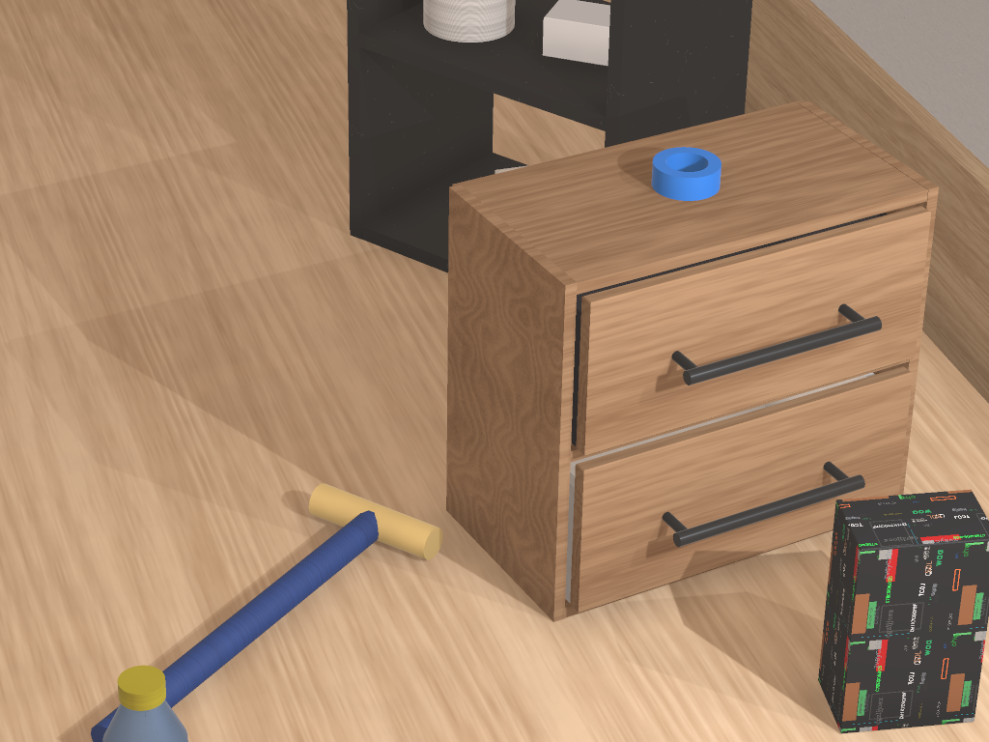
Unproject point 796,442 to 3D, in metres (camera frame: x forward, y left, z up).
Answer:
(2.024, -0.230, -0.055)

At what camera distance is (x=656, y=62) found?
2.27m

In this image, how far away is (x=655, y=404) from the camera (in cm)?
193.0

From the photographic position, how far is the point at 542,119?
2744mm

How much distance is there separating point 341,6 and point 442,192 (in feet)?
1.62

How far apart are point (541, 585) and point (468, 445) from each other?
129mm

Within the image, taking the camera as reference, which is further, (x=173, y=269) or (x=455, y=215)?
(x=173, y=269)

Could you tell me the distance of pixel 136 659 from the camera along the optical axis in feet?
6.40

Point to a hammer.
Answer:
(297, 584)

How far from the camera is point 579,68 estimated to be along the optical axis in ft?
7.70

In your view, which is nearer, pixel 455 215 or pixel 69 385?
pixel 455 215

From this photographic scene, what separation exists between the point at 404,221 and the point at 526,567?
587 mm

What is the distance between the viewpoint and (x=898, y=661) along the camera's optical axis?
1.86 m

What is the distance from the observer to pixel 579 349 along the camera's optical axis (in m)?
1.89

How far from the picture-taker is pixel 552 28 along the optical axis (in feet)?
7.71

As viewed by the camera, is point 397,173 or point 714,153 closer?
point 714,153

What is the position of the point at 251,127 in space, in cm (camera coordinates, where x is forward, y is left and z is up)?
(271.7, 24.8, 24.9)

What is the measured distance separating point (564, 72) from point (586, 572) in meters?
0.55
